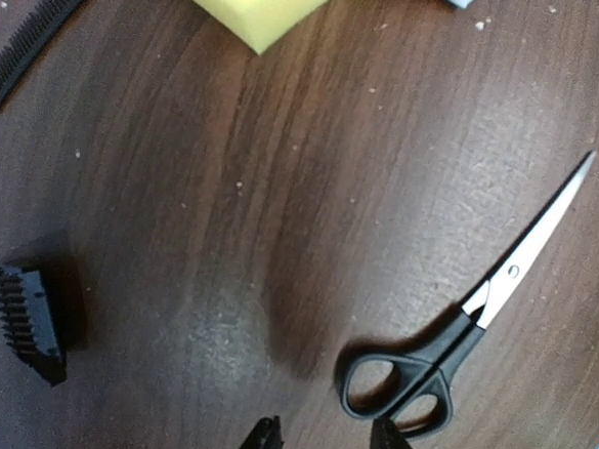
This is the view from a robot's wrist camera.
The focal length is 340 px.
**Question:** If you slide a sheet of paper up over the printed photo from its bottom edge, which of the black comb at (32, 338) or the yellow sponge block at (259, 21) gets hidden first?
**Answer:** The black comb

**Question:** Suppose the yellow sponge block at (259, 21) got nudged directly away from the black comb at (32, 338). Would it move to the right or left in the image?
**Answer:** Right

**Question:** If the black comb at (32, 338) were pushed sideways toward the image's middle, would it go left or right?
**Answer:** Right

